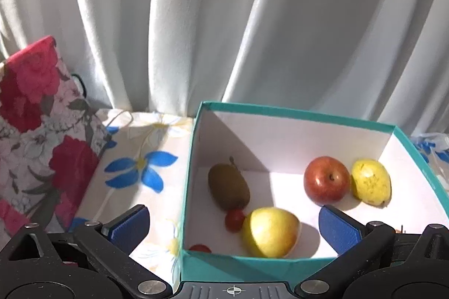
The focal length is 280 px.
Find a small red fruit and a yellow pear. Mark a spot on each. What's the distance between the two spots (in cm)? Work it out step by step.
Small red fruit: pixel (235, 217), depth: about 30.3 cm
Yellow pear: pixel (270, 230), depth: about 26.1 cm
Difference in the image plane: about 3.4 cm
Depth difference = 30.3 - 26.1 = 4.2 cm
Distance = sqrt(difference in the image plane^2 + depth difference^2) = sqrt(3.4^2 + 4.2^2) = 5.4 cm
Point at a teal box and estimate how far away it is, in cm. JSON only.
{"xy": [272, 144], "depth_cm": 37.3}
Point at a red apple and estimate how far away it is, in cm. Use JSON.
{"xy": [327, 179], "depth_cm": 33.8}
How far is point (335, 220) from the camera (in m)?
0.115
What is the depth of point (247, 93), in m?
0.468
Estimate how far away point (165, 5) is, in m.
0.352
